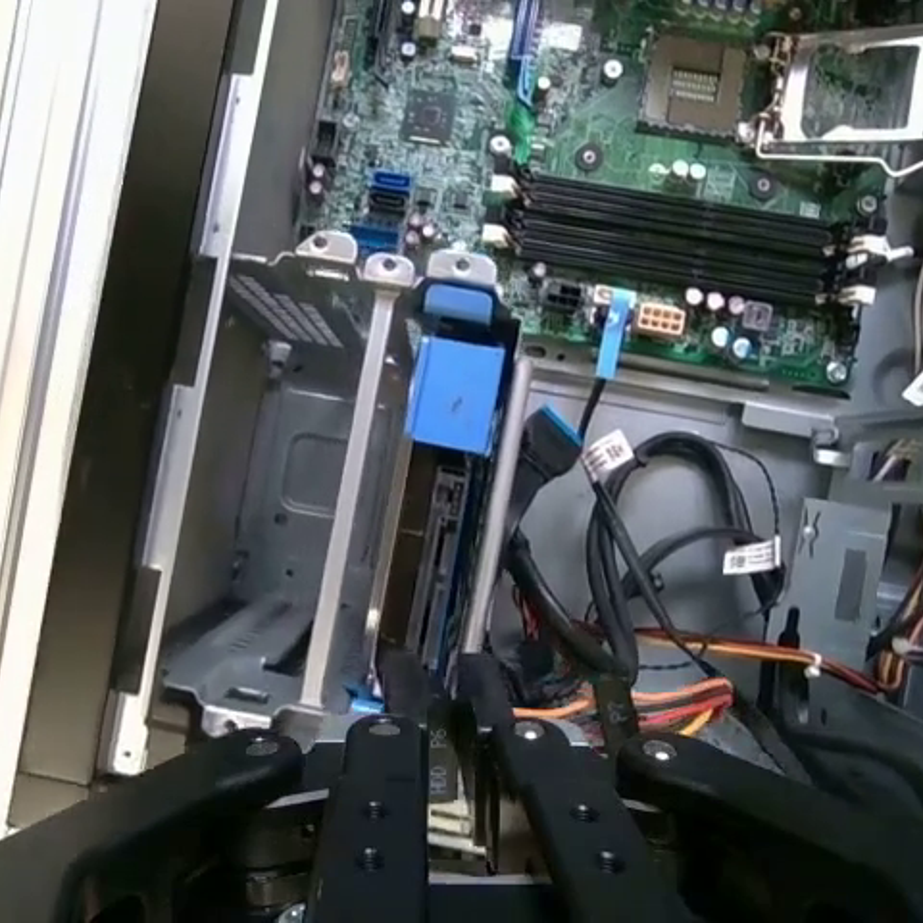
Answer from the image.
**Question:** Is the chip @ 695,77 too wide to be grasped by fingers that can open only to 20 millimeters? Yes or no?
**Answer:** yes

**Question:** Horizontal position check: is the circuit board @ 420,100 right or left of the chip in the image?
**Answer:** left

